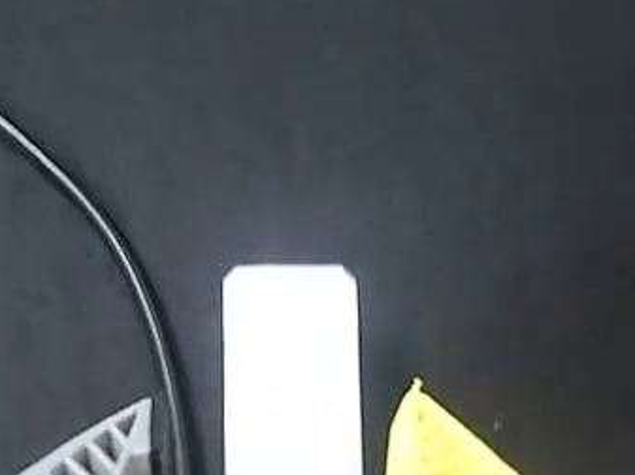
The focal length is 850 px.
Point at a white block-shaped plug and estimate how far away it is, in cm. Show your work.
Location: (291, 315)
Edges: (224, 447), (360, 445)
Apparent size = sqrt((360 - 224)^2 + (447 - 445)^2) = 136 px
Physical size: about 1.9 cm
Distance = focal length * physical size / apparent size = 850 * 1.9 / 136 = 11.9 cm
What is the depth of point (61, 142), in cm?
15.9
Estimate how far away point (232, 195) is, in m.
0.155
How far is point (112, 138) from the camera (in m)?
0.159
